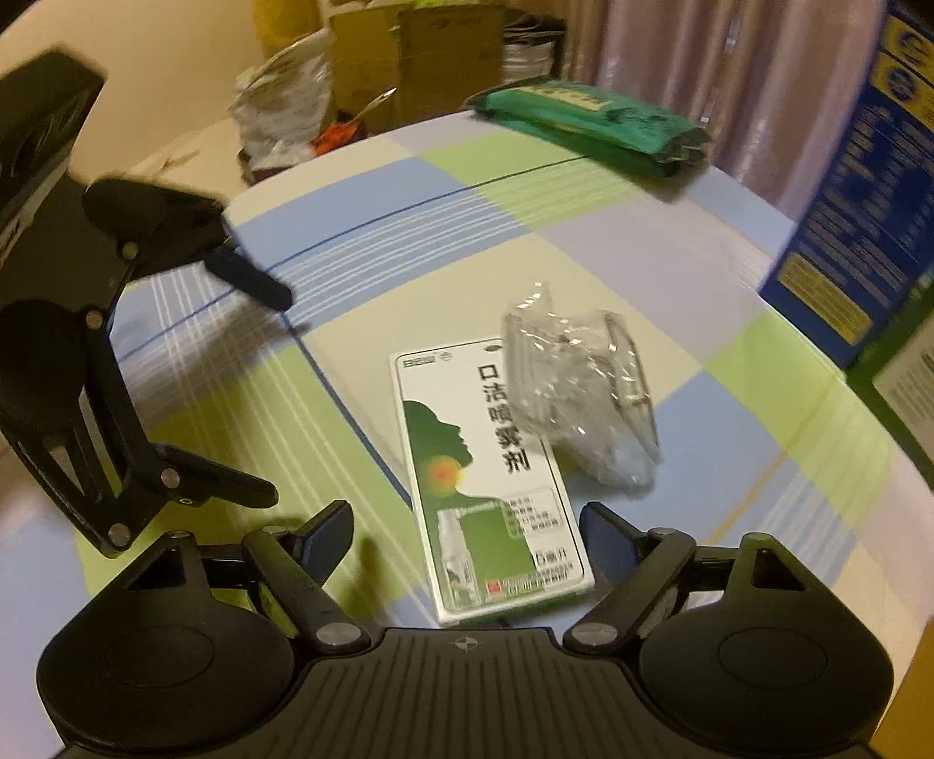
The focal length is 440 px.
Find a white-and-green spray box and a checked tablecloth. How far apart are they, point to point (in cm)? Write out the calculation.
White-and-green spray box: pixel (490, 484), depth ~ 15.3 cm
Checked tablecloth: pixel (362, 193), depth ~ 30.8 cm
Offset across the image ~ 21.2 cm
Depth offset = 30.8 - 15.3 = 15.5 cm
Distance = sqrt(offset across the image**2 + depth offset**2) = sqrt(21.2**2 + 15.5**2) = 26.3 cm
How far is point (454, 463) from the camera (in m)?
0.157
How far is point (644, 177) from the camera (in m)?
0.333
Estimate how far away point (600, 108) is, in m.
0.323
